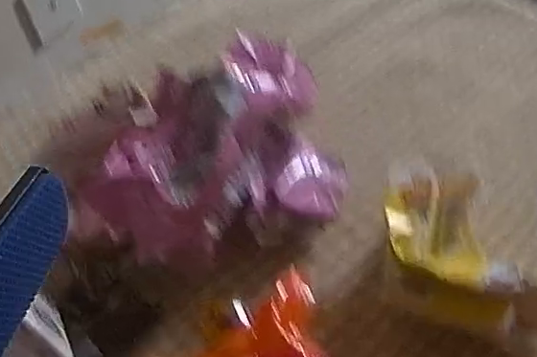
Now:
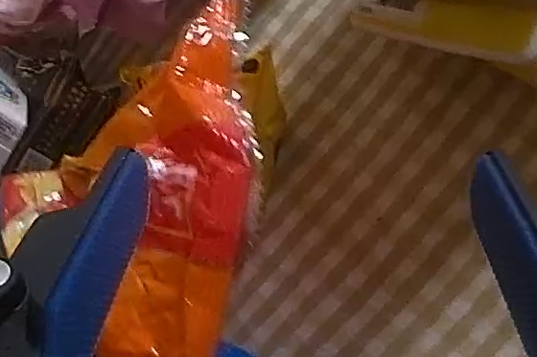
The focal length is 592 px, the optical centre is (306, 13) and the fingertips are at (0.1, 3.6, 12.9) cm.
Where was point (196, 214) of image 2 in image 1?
out of view
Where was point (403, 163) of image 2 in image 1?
out of view
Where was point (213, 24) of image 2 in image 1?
[294, 289]
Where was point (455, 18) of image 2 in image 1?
[453, 305]
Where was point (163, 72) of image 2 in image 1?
[263, 316]
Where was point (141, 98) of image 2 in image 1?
[247, 332]
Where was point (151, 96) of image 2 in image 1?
[254, 331]
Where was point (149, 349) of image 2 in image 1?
out of view
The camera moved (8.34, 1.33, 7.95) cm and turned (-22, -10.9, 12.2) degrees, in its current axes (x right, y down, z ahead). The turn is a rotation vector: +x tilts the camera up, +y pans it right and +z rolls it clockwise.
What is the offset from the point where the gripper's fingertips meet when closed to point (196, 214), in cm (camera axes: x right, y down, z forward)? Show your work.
Same point in image 1: out of view, so can't triangulate
Estimated depth: about 13.2 cm
Right of the camera: about -2.6 cm
Down from the camera: about 4.7 cm
From the fingertips = (right, down, depth) - fingertips = (-2.6, 4.7, 13.2) - (0.1, 3.6, 12.9) = (-2.7, 1.1, 0.3) cm
Would the fingertips close on that exact spot? maybe
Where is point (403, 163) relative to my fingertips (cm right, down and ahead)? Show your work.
Same point in image 1: out of view, so can't triangulate
Estimated depth: about 18.1 cm
Right of the camera: about 3.1 cm
Down from the camera: about 4.8 cm
From the fingertips = (right, down, depth) - fingertips = (3.1, 4.8, 18.1) - (0.1, 3.6, 12.9) = (3.0, 1.2, 5.2) cm
Would the fingertips close on that exact spot? no
